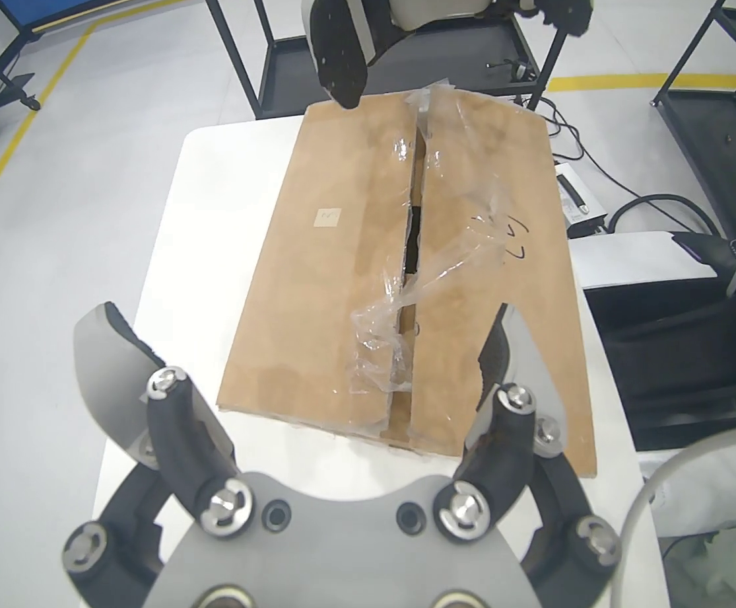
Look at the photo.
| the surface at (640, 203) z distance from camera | 1144 millimeters |
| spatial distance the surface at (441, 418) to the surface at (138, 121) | 2142 millimeters |
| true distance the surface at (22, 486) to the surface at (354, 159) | 1475 millimeters |
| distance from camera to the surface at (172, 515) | 308 millimeters |
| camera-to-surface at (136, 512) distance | 70 millimeters |
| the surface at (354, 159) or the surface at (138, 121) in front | the surface at (354, 159) |
